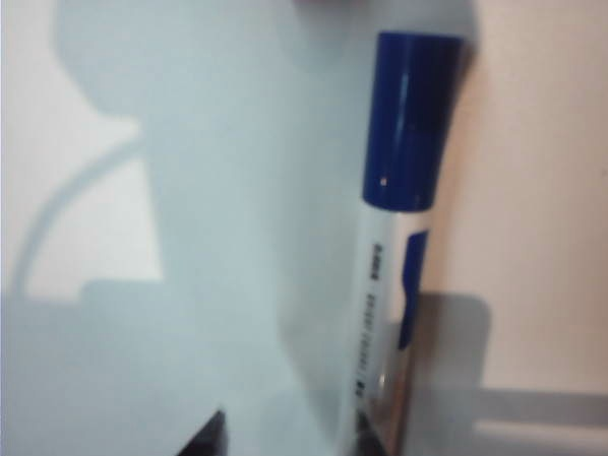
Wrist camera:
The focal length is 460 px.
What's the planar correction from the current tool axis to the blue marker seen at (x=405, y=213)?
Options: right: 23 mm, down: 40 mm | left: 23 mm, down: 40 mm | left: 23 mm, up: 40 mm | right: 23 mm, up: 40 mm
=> right: 23 mm, up: 40 mm
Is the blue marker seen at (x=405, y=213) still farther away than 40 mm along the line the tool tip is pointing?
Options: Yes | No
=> No
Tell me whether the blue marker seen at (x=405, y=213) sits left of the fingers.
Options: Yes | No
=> No
